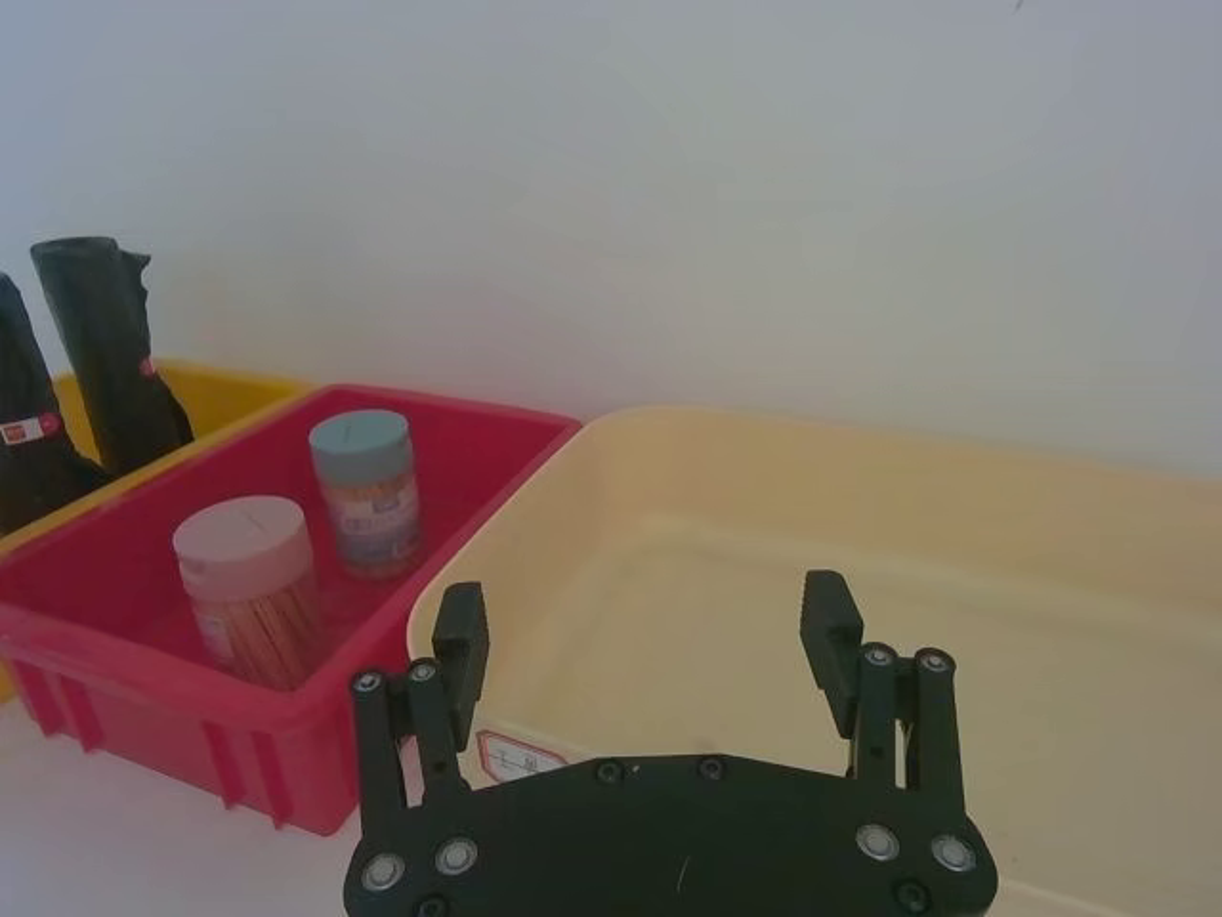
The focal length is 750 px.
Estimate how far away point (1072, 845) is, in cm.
27.0
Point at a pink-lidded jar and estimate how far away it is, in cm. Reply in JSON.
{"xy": [243, 549], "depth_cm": 28.5}
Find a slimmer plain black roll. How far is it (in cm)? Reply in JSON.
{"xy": [96, 291], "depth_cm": 39.1}
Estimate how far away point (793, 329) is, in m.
0.401
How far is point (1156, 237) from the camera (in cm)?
32.3
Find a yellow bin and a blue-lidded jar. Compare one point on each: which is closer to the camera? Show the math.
Yellow bin: pixel (222, 400), depth ≈ 48.8 cm
Blue-lidded jar: pixel (363, 453), depth ≈ 36.0 cm
Compare the depths: 36.0 < 48.8
Closer to the camera: blue-lidded jar
